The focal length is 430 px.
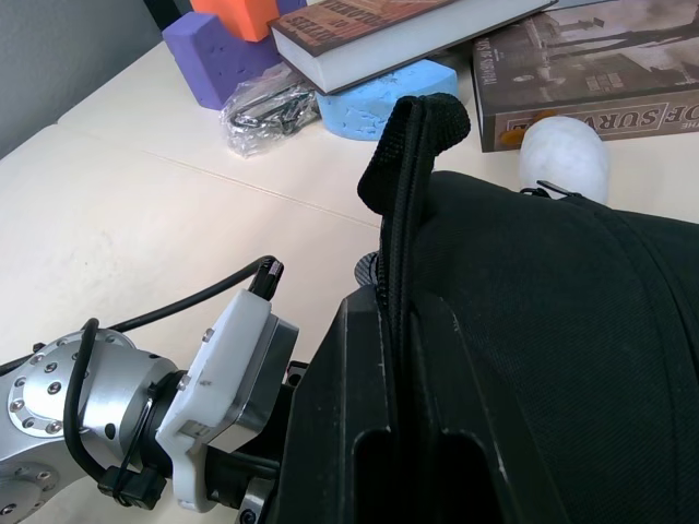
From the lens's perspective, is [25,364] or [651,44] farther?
[651,44]

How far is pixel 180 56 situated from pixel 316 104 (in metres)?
0.16

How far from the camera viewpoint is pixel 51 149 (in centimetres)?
56.6

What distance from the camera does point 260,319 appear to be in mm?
149

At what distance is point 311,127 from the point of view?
0.46m

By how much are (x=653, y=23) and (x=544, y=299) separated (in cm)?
42.5

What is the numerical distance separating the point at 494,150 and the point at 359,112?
13.1 cm

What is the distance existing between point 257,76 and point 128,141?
0.18 metres

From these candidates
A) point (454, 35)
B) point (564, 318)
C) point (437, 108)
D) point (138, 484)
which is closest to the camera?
point (437, 108)

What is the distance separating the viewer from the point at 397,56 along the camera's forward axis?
42.1cm

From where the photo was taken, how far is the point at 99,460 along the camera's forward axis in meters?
0.18

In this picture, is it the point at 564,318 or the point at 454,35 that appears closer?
the point at 564,318

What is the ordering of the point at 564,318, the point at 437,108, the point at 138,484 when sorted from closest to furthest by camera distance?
the point at 437,108, the point at 564,318, the point at 138,484

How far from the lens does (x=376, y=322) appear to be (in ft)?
0.24

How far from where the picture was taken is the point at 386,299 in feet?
0.26

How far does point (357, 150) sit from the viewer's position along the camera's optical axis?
0.42 meters

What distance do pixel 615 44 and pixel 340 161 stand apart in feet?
0.89

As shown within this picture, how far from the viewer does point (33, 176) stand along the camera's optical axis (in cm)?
53.2

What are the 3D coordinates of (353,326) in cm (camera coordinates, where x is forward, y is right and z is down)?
(7.2, 0.1, 1.1)

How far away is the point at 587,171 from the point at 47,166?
1.955ft

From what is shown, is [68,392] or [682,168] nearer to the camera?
[68,392]

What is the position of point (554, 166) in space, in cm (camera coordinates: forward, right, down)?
(31.2, 14.9, -6.8)

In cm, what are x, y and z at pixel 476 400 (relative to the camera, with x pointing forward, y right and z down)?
(6.1, 1.8, 2.0)
